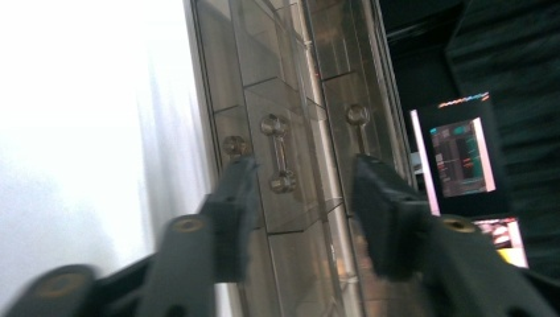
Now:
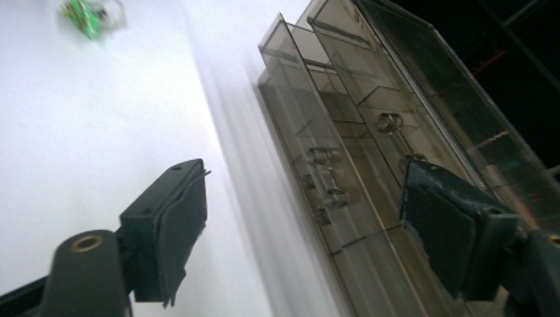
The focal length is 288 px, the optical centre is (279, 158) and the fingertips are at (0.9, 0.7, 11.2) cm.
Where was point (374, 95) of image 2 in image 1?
[345, 78]
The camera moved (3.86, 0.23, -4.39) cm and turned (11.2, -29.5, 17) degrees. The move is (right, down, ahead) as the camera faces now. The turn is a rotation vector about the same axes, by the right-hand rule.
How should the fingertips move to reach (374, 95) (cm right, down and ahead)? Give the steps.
Match in image 1: (345, 78)
Lens distortion: small
Without the rotation = (345, 78) rotated by (-11.2, 29.5, -17) degrees = (502, 78)
Disparity in x = 502 - 374 = 128 px
Pixels from centre = 502 - 279 = 223 px
Depth = (focal length * move right - pixels from centre * move ahead) / disparity = (288 * 3.86 - 223 * (-4.39)) / 128 = (1111.68 - (-978.97)) / 128 = 2090.65 / 128 = 16.3 cm
Right of the camera = (x - centre x) * depth / focal length = (374 - 279) * 16.3 / 288 = 5.4 cm
Down from the camera = (y - centre y) * depth / focal length = (95 - 158) * 16.3 / 288 = -3.6 cm
From the fingertips = (right, down, depth) - fingertips = (5.4, -3.6, 16.3) - (0.9, 0.7, 11.2) = (4.5, -4.3, 5.1) cm
Between the fingers? no
